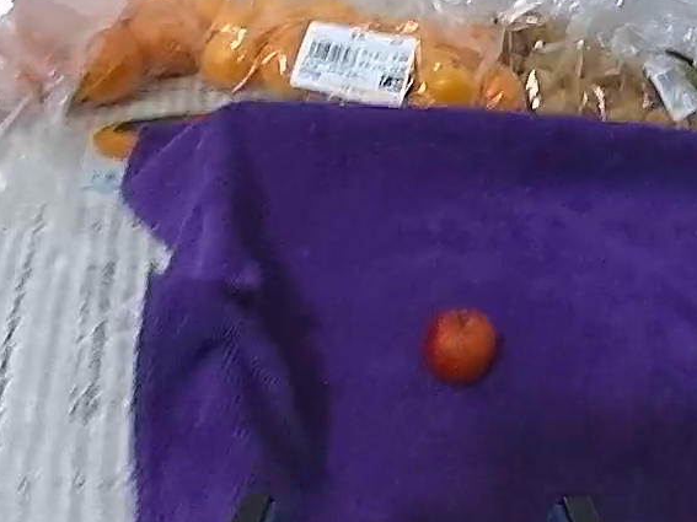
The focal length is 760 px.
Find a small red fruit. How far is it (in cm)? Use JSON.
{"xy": [459, 350], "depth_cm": 23.1}
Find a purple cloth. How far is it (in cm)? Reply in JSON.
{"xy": [670, 289], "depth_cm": 29.5}
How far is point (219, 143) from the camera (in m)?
0.26
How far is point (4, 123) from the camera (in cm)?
26.7
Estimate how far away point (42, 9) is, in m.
0.28
